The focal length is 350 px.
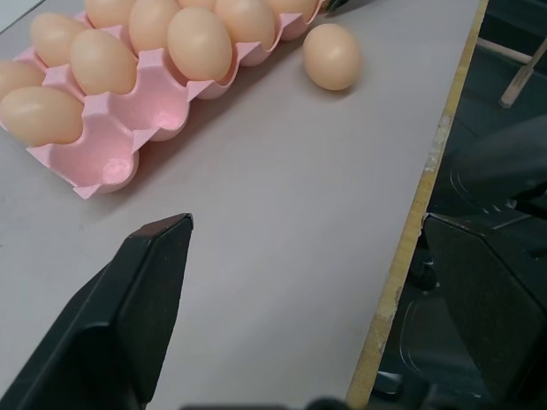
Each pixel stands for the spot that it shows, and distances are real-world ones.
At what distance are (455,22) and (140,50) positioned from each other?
246 mm

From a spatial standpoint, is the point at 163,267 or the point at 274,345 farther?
the point at 274,345

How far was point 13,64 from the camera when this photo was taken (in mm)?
226

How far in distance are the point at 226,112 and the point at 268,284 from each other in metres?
0.127

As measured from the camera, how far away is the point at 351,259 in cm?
18.8

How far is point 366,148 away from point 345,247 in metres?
0.070

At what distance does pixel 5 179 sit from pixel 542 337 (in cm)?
28.2

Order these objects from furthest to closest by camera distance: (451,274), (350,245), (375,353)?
(350,245)
(375,353)
(451,274)

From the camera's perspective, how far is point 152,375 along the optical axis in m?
0.072

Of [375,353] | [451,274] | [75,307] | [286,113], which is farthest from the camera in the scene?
[286,113]

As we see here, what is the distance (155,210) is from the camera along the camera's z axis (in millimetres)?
209

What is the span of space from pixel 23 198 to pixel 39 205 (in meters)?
0.013

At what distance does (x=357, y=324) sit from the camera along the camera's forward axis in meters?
0.171

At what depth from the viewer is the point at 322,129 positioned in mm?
232

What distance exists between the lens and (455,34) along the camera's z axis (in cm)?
27.2

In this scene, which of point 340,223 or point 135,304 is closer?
point 135,304

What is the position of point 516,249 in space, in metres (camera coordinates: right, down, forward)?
(0.053, 0.010, 0.074)

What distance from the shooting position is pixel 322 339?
169mm

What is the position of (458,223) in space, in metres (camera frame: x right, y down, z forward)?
(0.048, 0.005, 0.089)

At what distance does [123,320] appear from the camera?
0.200 ft

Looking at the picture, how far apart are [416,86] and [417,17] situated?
81 mm

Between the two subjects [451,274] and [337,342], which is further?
[337,342]

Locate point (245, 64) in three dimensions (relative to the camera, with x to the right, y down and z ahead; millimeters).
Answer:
(-20, -100, 250)
